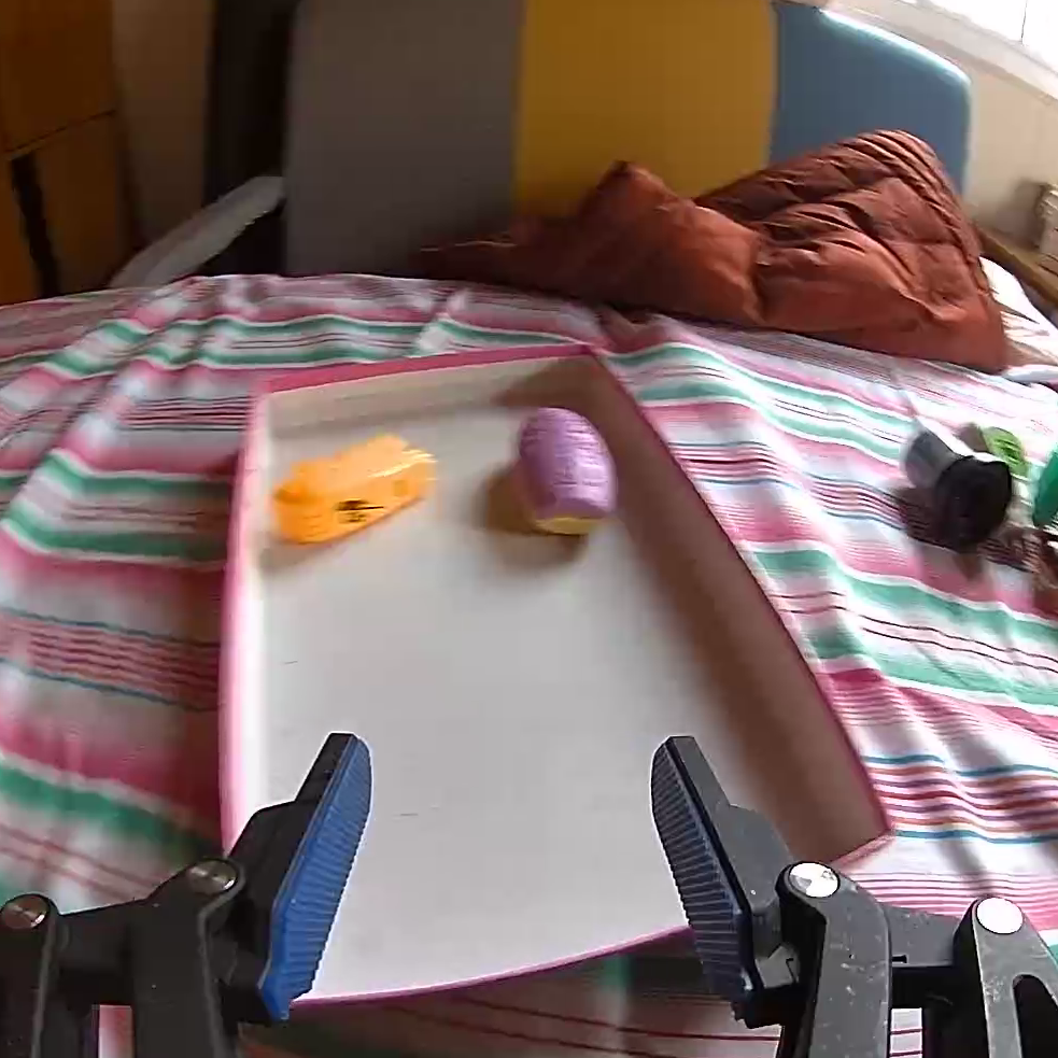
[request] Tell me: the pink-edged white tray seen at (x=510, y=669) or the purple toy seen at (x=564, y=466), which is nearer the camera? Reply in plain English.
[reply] In this photo, of the pink-edged white tray seen at (x=510, y=669) and the purple toy seen at (x=564, y=466), the one closer to the camera is the pink-edged white tray.
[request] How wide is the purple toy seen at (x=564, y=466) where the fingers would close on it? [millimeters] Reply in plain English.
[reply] To fit around the purple toy seen at (x=564, y=466), the fingers should spread 44 millimeters.
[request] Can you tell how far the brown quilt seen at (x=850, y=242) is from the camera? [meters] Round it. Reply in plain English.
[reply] The camera is separated from the brown quilt seen at (x=850, y=242) by 0.46 meters.
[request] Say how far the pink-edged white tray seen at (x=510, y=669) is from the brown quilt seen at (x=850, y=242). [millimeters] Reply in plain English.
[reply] In the real scene, the pink-edged white tray seen at (x=510, y=669) and the brown quilt seen at (x=850, y=242) are separated by 487 millimeters, point to point.
